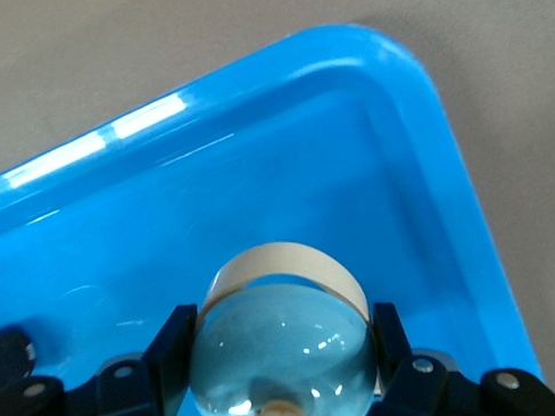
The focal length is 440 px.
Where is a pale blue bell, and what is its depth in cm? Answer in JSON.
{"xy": [283, 354], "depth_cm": 11.2}
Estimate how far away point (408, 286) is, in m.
0.20
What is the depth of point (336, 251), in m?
0.20
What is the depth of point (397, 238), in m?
0.19
